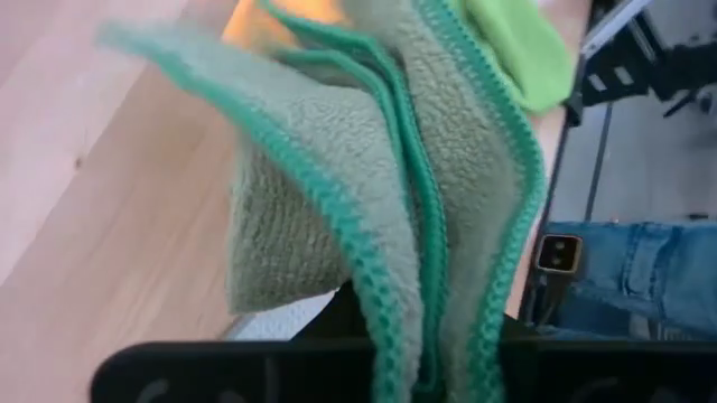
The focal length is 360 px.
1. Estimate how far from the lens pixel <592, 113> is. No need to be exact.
2.22 metres
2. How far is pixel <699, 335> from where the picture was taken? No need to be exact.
0.56 metres
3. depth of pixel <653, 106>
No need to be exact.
2.75 metres
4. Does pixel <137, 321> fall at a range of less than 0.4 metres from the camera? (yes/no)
Yes
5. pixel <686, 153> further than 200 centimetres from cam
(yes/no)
Yes
